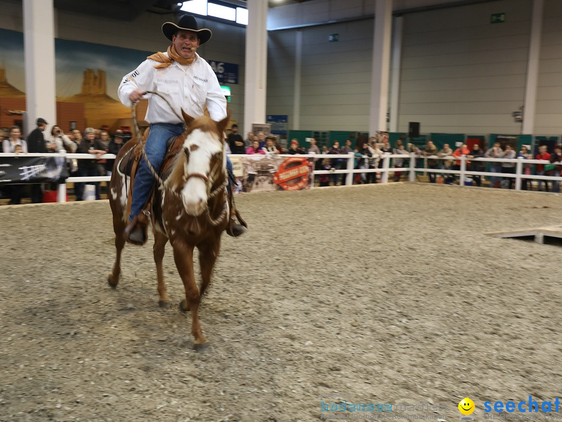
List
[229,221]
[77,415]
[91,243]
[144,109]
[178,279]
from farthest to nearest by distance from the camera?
1. [144,109]
2. [91,243]
3. [178,279]
4. [229,221]
5. [77,415]

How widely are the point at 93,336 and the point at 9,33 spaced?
67.2ft

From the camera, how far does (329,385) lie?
9.37 ft

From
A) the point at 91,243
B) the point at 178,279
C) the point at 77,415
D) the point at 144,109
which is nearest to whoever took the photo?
the point at 77,415

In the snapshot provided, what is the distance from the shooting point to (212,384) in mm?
2822

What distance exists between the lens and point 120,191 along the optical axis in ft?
13.9

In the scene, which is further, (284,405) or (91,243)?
(91,243)

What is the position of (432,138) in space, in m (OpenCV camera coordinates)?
(7.35, -3.51, 23.08)

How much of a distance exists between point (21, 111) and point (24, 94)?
146cm

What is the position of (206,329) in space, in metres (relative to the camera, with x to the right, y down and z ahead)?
(-0.57, 0.91, 3.64)

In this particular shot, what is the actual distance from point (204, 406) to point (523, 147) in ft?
53.9

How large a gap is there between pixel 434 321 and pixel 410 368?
0.95m

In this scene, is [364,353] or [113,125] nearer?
[364,353]

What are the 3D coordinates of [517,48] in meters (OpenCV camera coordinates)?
(10.49, -7.21, 21.13)

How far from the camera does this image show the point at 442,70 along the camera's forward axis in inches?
924

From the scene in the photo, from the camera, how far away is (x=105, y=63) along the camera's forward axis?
22.4 meters

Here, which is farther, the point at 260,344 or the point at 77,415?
the point at 260,344

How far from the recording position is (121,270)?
5134mm

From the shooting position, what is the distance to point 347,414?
2.57 m

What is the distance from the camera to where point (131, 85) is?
380cm

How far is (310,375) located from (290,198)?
899 cm

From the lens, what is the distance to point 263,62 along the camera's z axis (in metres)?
16.4

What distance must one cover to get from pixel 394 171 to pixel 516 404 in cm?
1564
